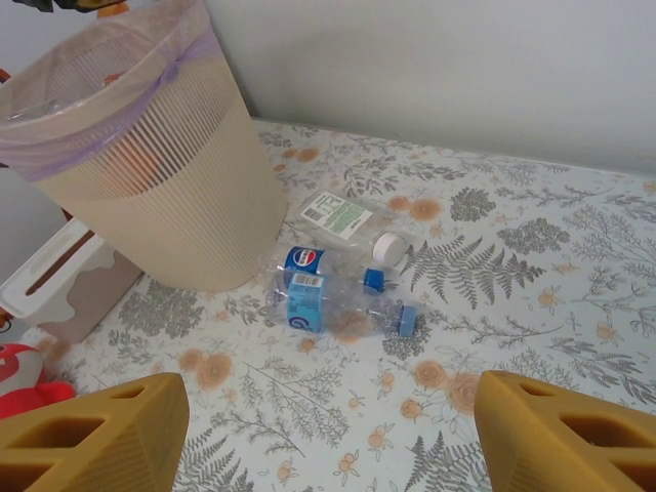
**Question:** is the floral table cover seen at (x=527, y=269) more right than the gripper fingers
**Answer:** Yes

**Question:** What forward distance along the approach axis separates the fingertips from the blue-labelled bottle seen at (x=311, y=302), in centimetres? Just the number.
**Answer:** 28

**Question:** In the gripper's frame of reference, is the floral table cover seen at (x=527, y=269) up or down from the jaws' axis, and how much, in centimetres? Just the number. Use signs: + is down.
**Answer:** 15

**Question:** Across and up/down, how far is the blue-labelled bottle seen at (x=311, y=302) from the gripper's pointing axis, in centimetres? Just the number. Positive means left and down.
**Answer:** (2, 17)

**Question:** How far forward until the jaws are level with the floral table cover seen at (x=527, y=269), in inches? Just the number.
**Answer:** 13

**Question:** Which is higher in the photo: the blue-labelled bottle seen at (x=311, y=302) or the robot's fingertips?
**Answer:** The blue-labelled bottle seen at (x=311, y=302)

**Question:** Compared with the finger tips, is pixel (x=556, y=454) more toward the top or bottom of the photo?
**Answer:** Bottom

